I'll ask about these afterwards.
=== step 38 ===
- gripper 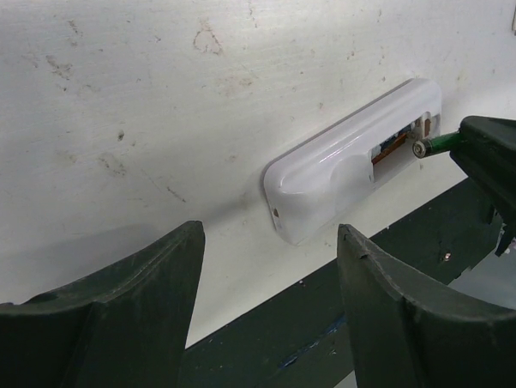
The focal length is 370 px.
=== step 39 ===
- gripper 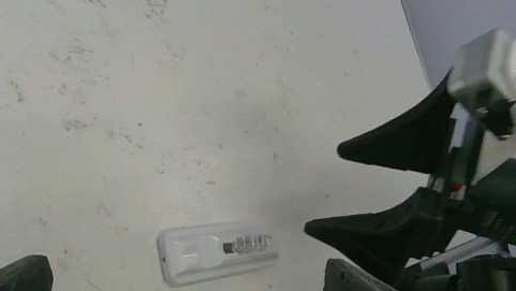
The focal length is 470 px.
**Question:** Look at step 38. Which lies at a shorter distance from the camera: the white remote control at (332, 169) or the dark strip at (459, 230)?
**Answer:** The white remote control

